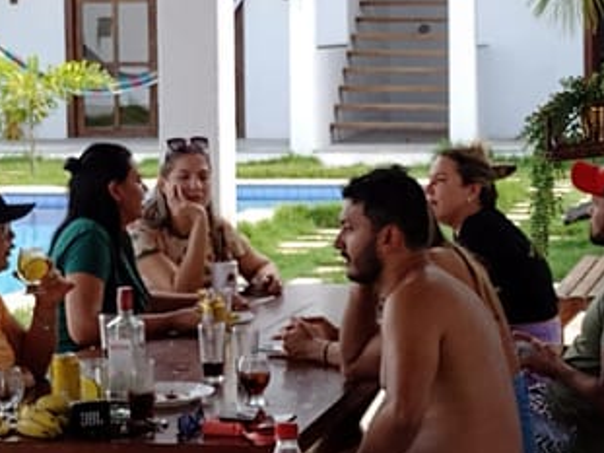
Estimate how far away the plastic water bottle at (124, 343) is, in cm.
398.2
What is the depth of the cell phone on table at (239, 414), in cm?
395.3
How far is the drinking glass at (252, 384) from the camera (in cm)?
400.0
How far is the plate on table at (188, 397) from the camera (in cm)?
420.7
